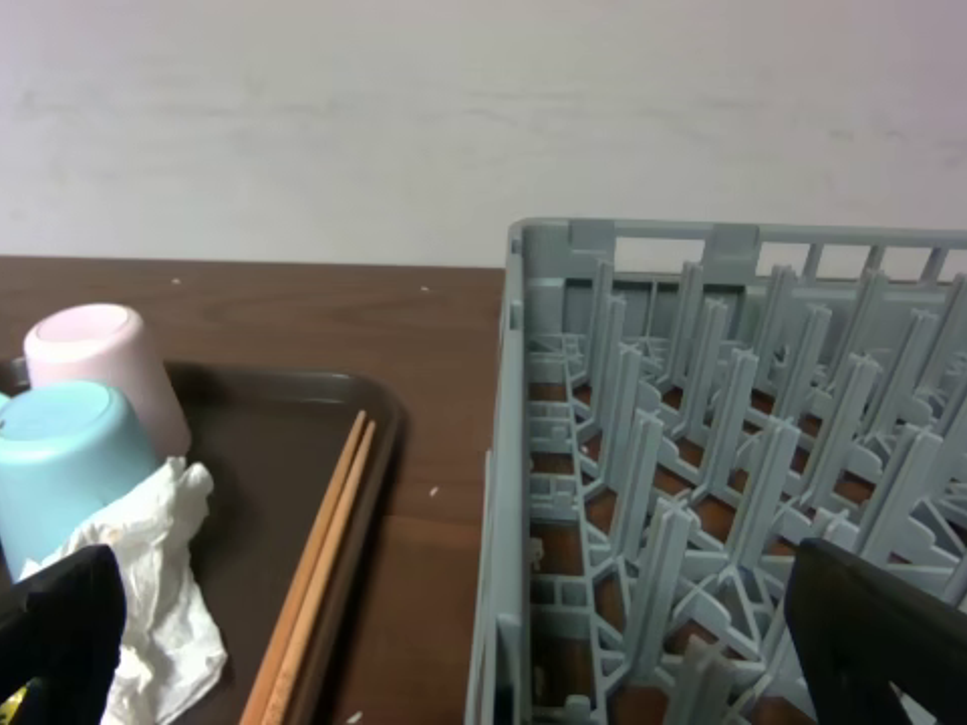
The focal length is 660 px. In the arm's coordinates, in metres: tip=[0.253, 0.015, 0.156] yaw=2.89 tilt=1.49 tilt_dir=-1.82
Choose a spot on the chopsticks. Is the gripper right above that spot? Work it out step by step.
Chopsticks: pixel (321, 554)
Where the gripper would land: below the image
Gap right in the image ~ -0.066 m
Gap up in the image ~ 0.151 m
Image right, in the arm's axes = (cos(yaw), sin(yaw)) = (cos(2.89), sin(2.89)) = (-0.969, 0.249)
Image up, in the arm's axes = (-sin(yaw), cos(yaw)) = (-0.249, -0.969)
Move = gap right * image right + gap up * image up = -0.066 * (-0.969, 0.249) + 0.151 * (-0.249, -0.969) = (0.026, -0.163) m
New position = tip + move = (0.253, 0.015) + (0.026, -0.163) = (0.279, -0.148) m
Distance to move = sqrt(0.026**2 + (-0.163)**2) = 0.165 m
Lined up (within 0.02 m)? 0.165 >= 0.02, so no
